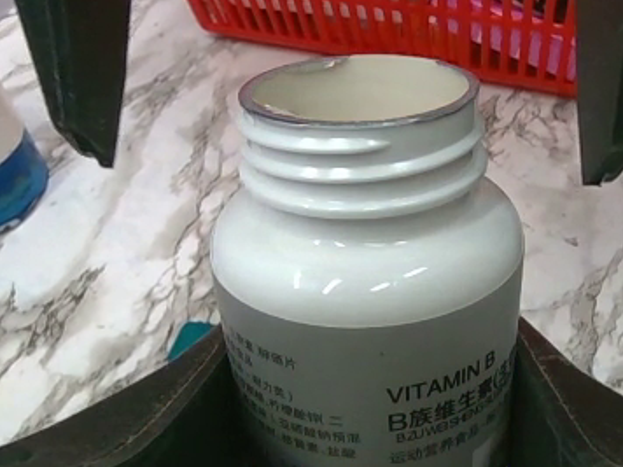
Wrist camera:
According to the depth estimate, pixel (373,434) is 99 mm from the camera.
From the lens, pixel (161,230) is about 479 mm away.
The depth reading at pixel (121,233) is 484 mm.
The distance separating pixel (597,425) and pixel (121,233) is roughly 434 mm.
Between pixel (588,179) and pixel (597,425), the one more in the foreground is pixel (597,425).
